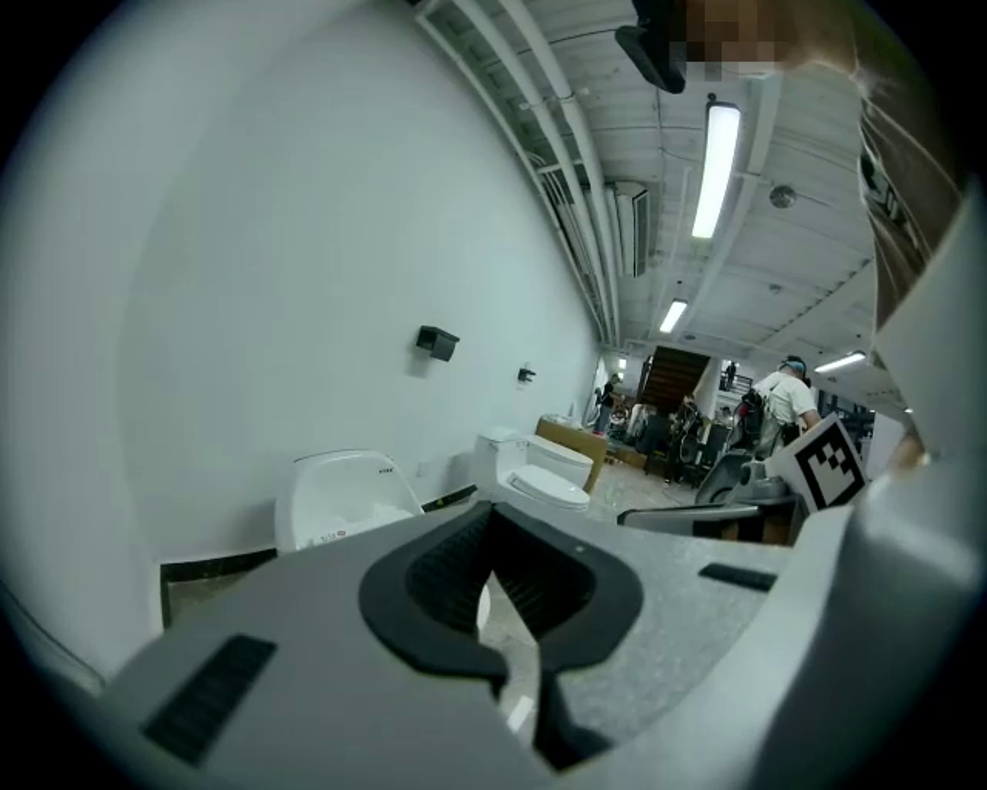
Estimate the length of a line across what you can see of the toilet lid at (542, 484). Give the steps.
Physical span ≈ 43.3 cm
Edges: (513, 470), (586, 507)
Span in the image = √((586 - 513)² + (507 - 470)²) = 82 px
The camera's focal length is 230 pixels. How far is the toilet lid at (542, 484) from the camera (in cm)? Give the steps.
Depth = focal length · physical span / span in the image = 230 · 43.3 / 82 = 121.5 cm
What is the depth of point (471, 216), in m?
1.082
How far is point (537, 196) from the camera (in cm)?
156.2
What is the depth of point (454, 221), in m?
1.004
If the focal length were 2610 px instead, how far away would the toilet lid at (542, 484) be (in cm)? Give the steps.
Depth = focal length · physical span / span in the image = 2610 · 43.3 / 82 = 1378.2 cm
